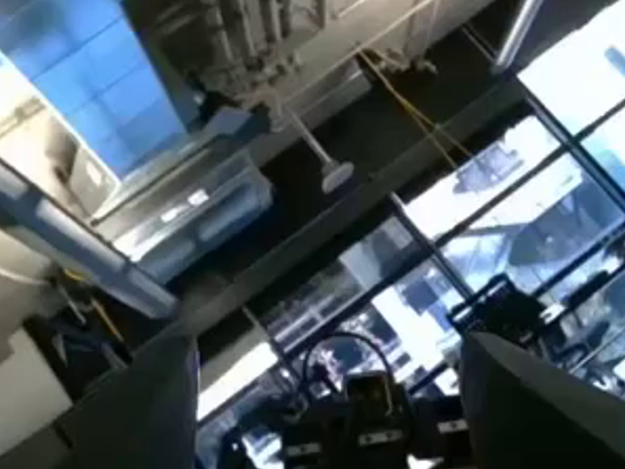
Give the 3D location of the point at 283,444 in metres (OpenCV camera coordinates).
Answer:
(-0.027, 0.188, 0.609)

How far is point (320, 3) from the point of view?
152.23 inches

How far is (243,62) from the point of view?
379.4cm

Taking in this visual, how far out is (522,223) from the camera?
4511 millimetres

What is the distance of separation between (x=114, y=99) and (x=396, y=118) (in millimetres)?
2474

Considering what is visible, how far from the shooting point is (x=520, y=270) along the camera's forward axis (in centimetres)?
445.5

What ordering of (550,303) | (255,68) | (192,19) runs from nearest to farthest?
(192,19), (255,68), (550,303)

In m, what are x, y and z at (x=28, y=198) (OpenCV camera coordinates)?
(-1.101, -0.138, 2.622)

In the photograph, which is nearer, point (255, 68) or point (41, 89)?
point (41, 89)

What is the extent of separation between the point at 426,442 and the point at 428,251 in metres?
4.09

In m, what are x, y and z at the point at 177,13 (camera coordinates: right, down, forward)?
(-0.650, -1.060, 3.316)

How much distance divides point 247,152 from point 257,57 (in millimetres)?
838

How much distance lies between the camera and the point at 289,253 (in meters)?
4.85

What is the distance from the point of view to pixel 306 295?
15.610 ft

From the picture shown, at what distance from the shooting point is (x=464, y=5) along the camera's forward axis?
5.00 metres

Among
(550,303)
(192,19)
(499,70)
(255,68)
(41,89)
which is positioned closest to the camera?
(41,89)

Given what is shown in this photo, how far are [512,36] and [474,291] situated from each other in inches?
64.82

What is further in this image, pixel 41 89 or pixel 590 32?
pixel 590 32

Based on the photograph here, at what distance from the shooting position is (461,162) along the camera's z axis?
15.416 feet

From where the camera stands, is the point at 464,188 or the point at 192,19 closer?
the point at 192,19

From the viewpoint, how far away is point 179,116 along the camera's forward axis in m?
3.31

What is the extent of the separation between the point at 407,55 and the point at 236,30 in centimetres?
182.6

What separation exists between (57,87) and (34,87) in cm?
9.6
